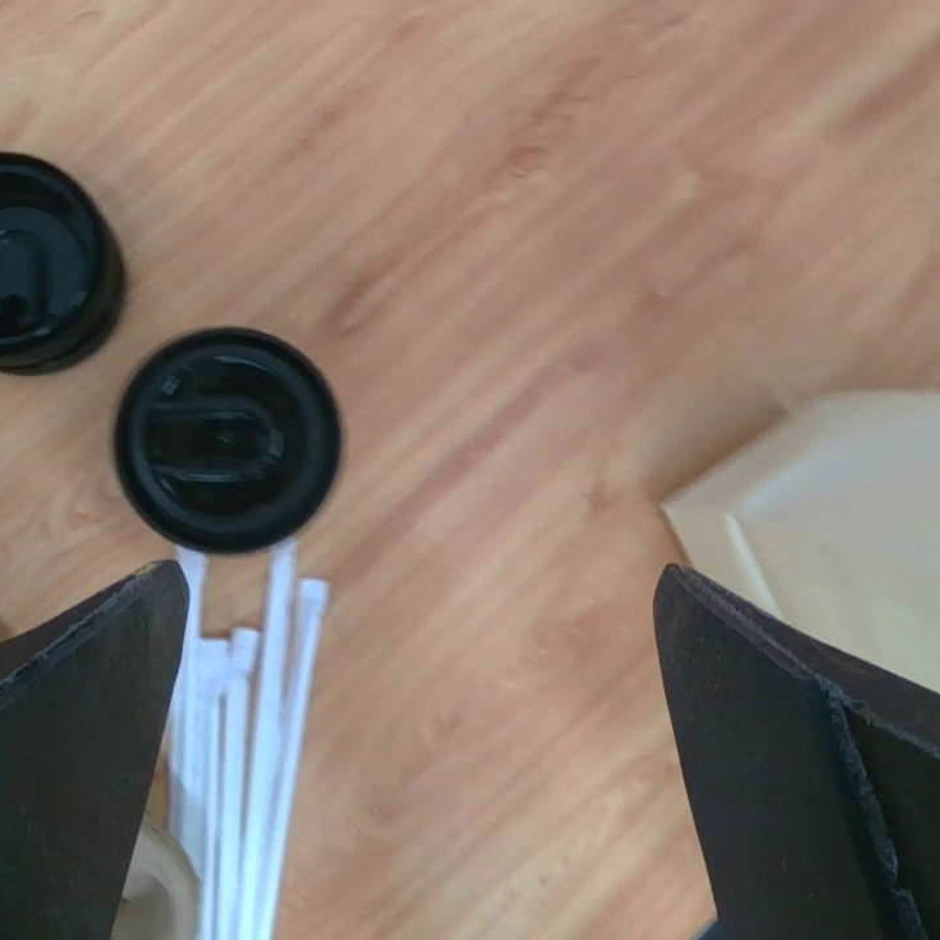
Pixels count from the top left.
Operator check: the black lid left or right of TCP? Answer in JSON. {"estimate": "left"}
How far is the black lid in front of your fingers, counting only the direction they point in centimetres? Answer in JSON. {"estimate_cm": 13.4}
